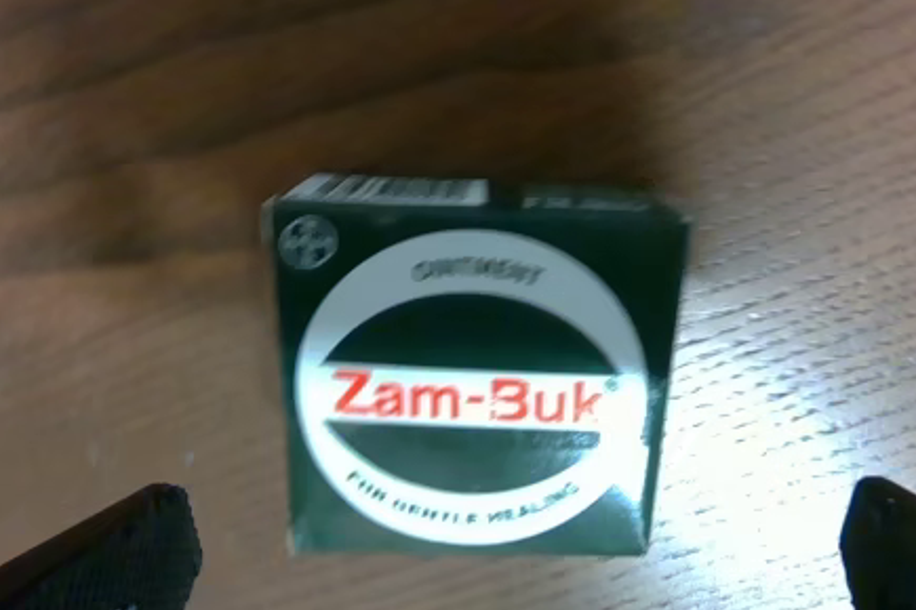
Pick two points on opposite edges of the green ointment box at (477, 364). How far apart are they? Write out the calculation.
Physical size ≈ 6.0 cm
Edge pixels: (284, 363), (669, 366)
Size in pixels = √((669 - 284)² + (366 - 363)²) = 385 px
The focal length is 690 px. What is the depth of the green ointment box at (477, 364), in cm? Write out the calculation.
Distance from the camera = focal length × physical size / size in pixels = 690 × 6.0 / 385 = 10.8 cm
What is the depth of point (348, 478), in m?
0.11
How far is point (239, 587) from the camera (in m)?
0.16
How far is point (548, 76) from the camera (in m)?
0.12
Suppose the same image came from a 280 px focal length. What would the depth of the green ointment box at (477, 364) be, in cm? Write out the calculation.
Distance from the camera = focal length × physical size / size in pixels = 280 × 6.0 / 385 = 4.4 cm
